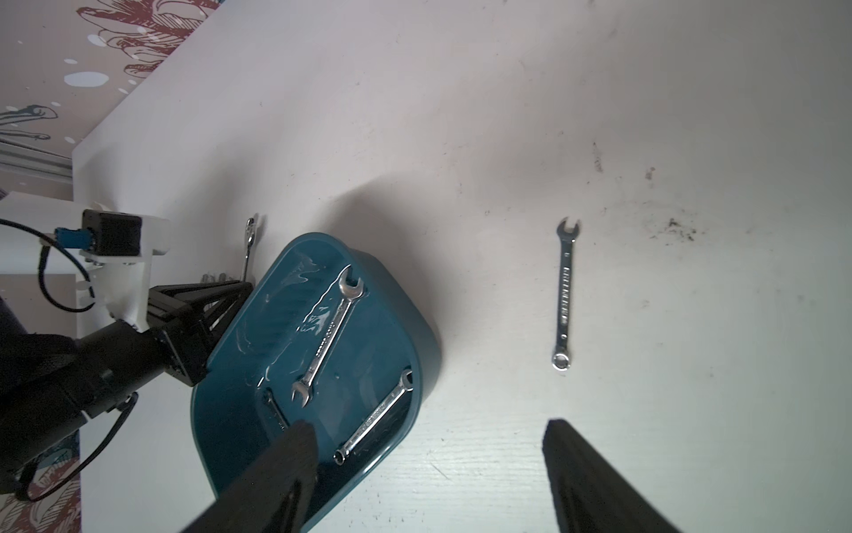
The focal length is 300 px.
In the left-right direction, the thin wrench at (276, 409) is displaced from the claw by 17 cm to the left.
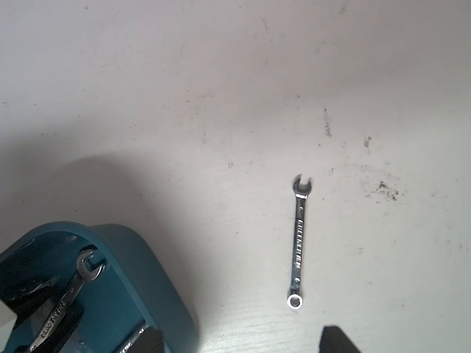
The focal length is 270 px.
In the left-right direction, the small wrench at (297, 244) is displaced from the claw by 5 cm to the right.
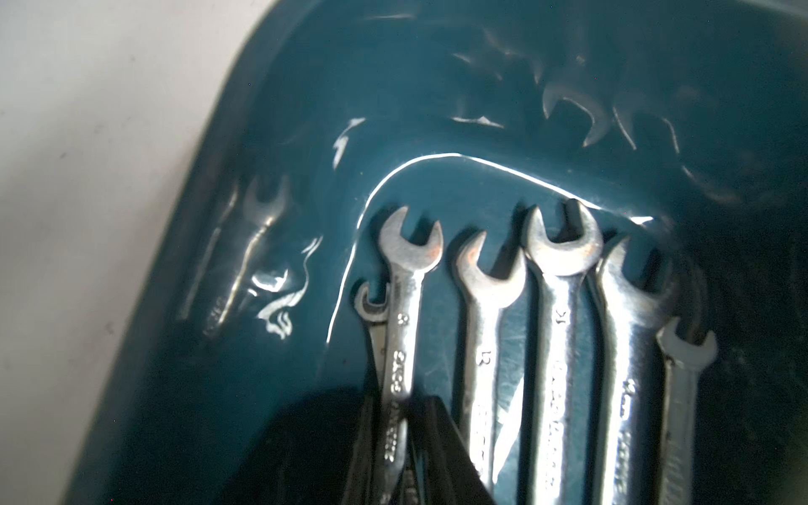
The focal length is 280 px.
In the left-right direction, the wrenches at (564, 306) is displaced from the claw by 6 cm to the right.
